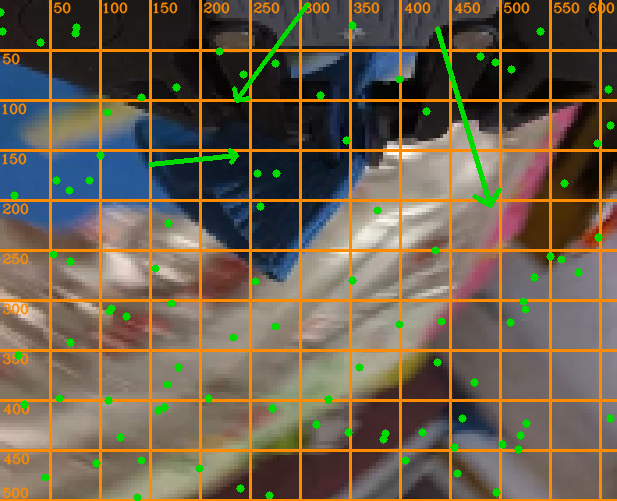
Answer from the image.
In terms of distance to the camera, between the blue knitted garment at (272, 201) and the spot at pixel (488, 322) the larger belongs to the spot at pixel (488, 322).
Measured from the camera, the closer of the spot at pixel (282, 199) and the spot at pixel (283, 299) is the spot at pixel (282, 199).
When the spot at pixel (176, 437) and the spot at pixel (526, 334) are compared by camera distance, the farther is the spot at pixel (526, 334).
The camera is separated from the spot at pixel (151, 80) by 2.9 inches.
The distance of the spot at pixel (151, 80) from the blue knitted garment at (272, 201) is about 2.7 inches.
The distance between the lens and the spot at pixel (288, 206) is 5.2 inches.
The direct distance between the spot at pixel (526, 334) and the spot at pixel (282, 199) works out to 98.5 inches.
